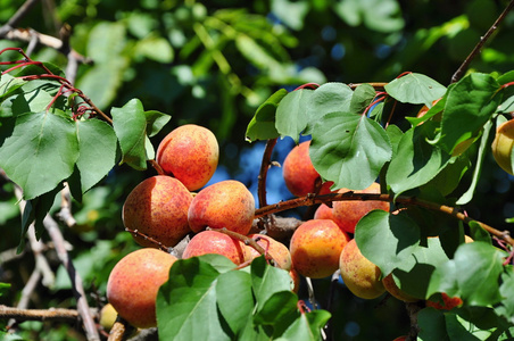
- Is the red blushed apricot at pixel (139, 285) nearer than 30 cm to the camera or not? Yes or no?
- no
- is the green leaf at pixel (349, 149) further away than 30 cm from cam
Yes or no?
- yes
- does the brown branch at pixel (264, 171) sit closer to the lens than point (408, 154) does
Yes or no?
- no
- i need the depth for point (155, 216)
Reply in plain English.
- The camera sees point (155, 216) at a depth of 59.5 cm.
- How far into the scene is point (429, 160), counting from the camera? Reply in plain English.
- The z-distance from the camera to point (429, 160) is 51.0 cm.
